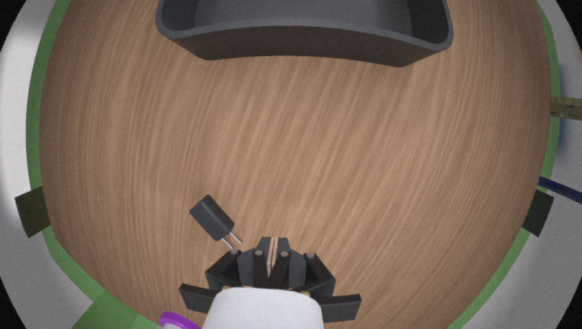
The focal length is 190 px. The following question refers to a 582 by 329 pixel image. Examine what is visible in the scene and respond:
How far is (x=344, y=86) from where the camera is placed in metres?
0.159

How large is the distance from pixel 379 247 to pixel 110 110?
1.209ft

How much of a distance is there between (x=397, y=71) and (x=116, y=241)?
44.1 centimetres

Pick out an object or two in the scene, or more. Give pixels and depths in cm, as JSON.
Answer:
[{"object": "charger", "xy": [214, 220], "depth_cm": 16.6}]

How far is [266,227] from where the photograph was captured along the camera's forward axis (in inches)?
7.43

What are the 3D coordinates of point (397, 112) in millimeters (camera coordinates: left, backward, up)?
(-102, -163, 50)

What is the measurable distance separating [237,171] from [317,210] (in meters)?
0.086

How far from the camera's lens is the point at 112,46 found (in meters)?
0.141

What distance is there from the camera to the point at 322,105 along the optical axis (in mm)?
163

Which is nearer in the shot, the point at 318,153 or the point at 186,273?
the point at 318,153

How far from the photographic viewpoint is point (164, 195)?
18.2 cm

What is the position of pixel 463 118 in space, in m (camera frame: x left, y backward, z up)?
(-0.205, -0.162, 0.054)

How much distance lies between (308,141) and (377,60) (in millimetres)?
99

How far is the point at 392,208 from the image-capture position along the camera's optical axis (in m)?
0.184

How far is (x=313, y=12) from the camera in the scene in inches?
5.51

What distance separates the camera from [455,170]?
0.175 m

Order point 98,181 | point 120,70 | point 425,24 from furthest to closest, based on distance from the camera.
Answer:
point 98,181 > point 120,70 > point 425,24

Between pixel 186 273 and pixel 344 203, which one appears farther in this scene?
pixel 186 273
